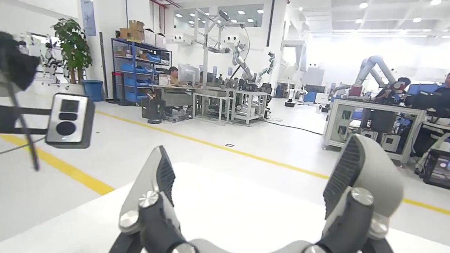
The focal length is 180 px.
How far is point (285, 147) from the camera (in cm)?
313.8
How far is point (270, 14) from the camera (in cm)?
605.9
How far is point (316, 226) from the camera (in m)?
0.454
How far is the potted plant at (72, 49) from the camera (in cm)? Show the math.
True span ≈ 58.4 cm
Edges: (62, 53), (88, 45)
Span in the image = √((88 − 62)² + (53 − 45)²) = 27 px
Distance from the camera = focal length × true span / span in the image = 180 × 58.4 / 27 = 389.3 cm
